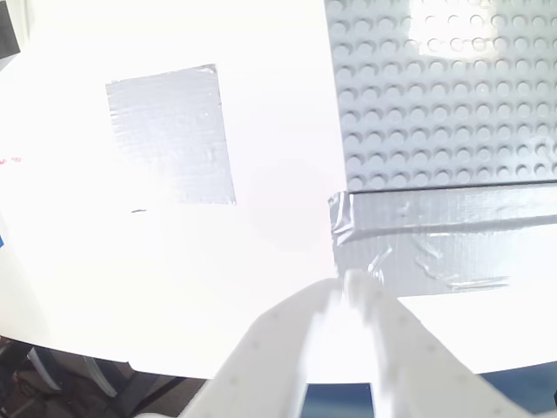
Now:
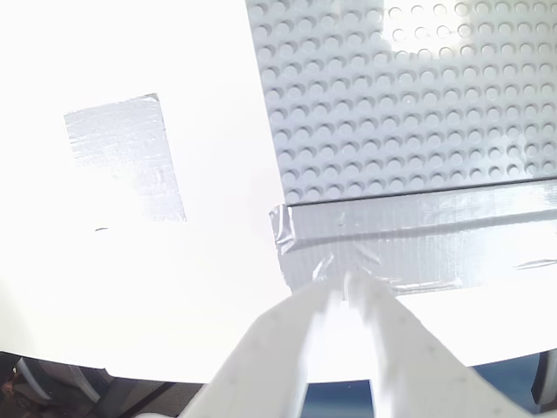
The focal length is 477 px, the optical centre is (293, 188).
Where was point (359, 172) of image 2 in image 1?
[427, 161]
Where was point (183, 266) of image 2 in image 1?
[226, 254]
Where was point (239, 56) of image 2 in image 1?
[310, 30]
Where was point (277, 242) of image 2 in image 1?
[333, 232]
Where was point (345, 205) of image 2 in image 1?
[409, 195]
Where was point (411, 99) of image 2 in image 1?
[485, 88]
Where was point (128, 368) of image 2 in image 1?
[151, 363]
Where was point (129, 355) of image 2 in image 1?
[153, 349]
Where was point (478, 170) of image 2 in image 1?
[542, 165]
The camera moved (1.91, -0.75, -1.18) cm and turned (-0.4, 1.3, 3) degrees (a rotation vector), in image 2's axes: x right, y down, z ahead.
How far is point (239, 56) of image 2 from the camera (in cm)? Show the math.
Match in image 1: (310, 30)
Lens distortion: too large to triangulate
Depth by eye: about 16.8 cm
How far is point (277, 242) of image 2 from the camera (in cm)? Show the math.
Match in image 1: (333, 232)
Lens distortion: small
Without the rotation = (333, 232) rotated by (0.4, -1.3, -3) degrees = (324, 227)
Parallax in x = 324 - 277 = 47 px
Pixels from centre = 324 - 293 = 31 px
Depth = (focal length * move right - pixels from centre * move ahead) / parallax = (477 * 1.91 - 31 * (-1.18)) / 47 = (911.07 - (-36.58)) / 47 = 947.65 / 47 = 20.2 cm
